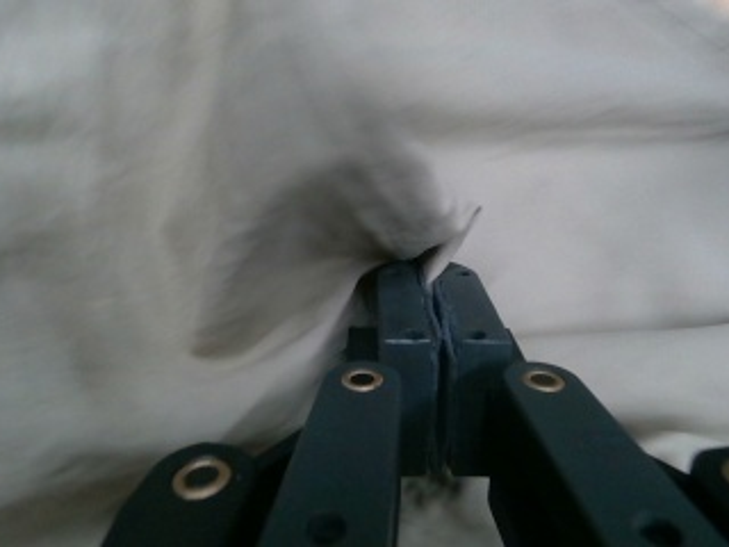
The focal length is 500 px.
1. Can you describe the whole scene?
A dark gripper reaches in from the bottom of the view, with its two fingers closed together on a fold of pale grey cloth. The wrinkled cloth fills nearly all of the rest of the view. Brass-coloured rings are visible at the gripper's joints.
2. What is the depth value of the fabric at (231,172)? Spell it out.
One hundred seven millimetres.
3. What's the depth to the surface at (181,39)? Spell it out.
One hundred seventeen millimetres.
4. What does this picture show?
It shows a dark gripper pinching a fold of light grey, wrinkled cloth.
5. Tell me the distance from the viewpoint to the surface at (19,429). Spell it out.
Eighty-nine millimetres.
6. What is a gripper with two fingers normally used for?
Grasping and holding things
